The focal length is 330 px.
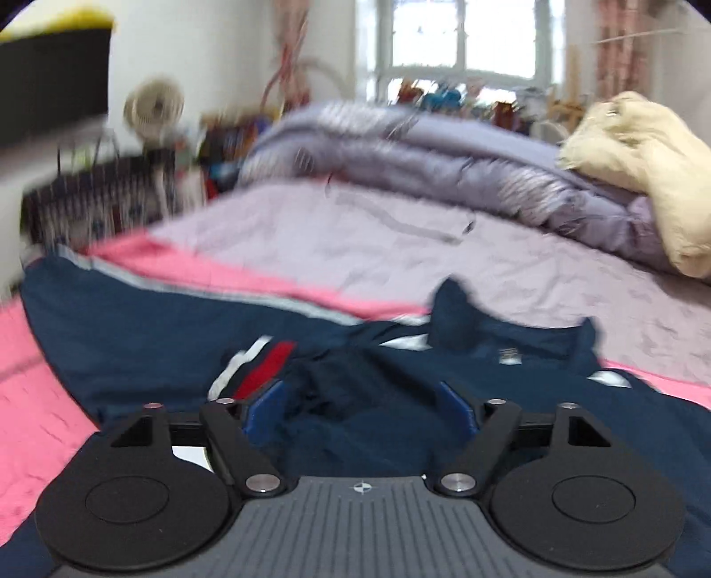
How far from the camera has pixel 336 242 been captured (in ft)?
1.672

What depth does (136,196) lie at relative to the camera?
1148 mm

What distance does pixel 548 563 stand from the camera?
3.4cm

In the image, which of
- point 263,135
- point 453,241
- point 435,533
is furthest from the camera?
point 263,135

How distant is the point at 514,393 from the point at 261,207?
61.8 cm

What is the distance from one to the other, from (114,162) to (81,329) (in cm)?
121.7

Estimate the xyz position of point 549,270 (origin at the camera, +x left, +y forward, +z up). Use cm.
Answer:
(-30.0, 47.7, 5.8)

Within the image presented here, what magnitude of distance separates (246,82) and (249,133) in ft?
2.346

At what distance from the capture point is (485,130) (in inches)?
27.07

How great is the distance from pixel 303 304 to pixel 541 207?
1.890 feet

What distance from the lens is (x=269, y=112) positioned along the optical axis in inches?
69.92

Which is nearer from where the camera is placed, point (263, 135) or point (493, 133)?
point (493, 133)

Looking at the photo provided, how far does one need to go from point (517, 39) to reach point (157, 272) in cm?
312.5

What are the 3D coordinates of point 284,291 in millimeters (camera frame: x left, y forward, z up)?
(87, 360, 17)

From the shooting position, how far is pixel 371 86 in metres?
2.317

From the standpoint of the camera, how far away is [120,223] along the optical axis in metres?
1.111

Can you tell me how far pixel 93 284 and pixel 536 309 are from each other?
1.842 ft

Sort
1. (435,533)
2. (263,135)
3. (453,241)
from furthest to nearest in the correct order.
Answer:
(263,135) → (453,241) → (435,533)

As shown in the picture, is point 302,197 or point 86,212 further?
point 86,212

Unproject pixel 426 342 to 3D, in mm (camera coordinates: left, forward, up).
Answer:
(-52, 276, -29)

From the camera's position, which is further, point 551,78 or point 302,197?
point 551,78

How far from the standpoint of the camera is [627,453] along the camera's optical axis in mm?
54

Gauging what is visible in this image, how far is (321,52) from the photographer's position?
1853 mm
